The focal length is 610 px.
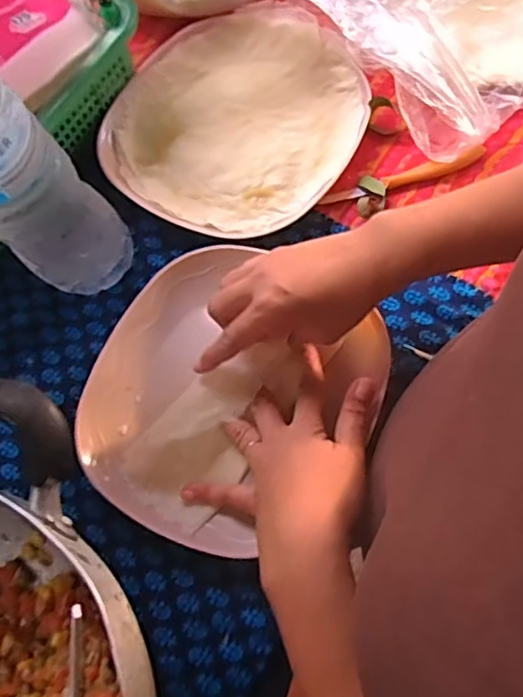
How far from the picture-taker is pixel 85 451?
18.92 inches

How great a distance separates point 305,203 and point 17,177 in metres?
0.216

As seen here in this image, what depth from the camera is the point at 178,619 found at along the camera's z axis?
17.26 inches

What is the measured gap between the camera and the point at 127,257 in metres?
0.543

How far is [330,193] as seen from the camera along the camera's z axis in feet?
1.697

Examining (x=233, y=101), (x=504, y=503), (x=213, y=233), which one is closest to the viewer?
(x=504, y=503)

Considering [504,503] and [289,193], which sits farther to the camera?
[289,193]

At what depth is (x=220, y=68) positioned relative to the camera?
0.573 meters

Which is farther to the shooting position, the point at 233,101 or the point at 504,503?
the point at 233,101

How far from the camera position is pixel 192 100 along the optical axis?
57.0cm

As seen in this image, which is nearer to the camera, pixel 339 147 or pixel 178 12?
pixel 339 147

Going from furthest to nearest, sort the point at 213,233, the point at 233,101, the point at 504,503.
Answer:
the point at 233,101 > the point at 213,233 > the point at 504,503

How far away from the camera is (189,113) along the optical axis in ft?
1.864

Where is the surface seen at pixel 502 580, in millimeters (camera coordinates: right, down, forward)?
(78, 74, 184)

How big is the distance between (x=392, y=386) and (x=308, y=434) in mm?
82

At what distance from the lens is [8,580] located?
452 mm

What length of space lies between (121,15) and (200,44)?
0.089 metres

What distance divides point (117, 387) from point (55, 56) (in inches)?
10.41

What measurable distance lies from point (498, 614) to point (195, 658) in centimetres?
29.3

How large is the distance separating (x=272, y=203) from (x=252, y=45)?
165 millimetres

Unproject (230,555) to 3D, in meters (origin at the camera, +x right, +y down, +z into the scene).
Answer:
(-0.016, 0.137, 0.415)

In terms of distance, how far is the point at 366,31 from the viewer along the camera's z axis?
473mm

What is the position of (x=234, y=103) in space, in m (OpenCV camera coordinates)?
(-0.019, -0.223, 0.559)
